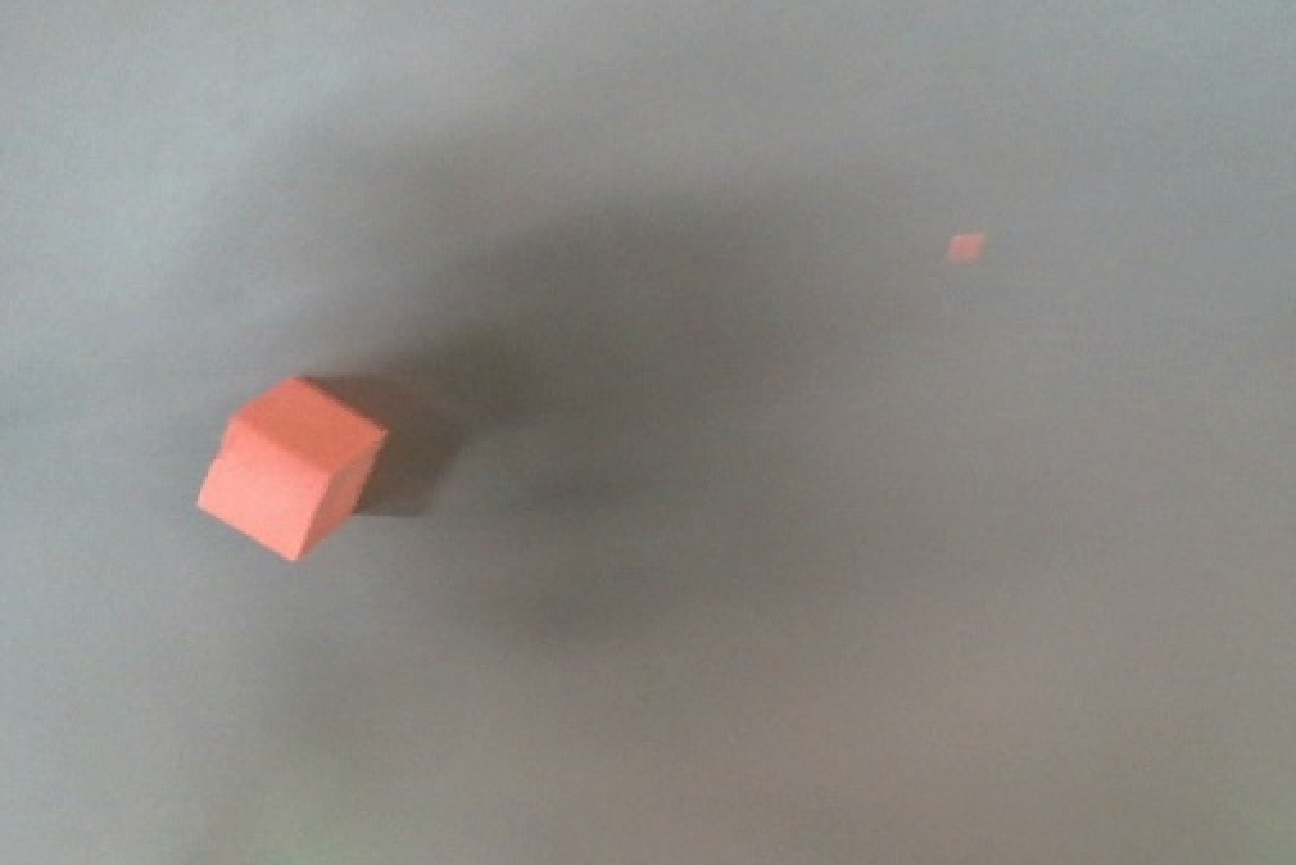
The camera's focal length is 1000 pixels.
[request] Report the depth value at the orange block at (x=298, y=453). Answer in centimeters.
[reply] 49.9cm
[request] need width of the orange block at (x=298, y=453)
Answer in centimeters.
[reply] 7.9cm
